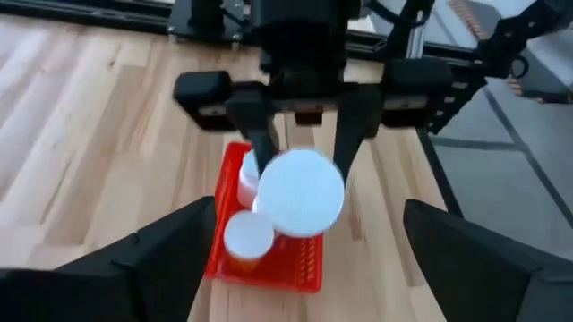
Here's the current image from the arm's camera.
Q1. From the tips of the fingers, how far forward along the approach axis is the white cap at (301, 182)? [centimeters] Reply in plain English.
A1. The white cap at (301, 182) is 4.0 cm ahead.

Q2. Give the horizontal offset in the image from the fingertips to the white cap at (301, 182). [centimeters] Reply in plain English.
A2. Just about 0.4 cm to the left.

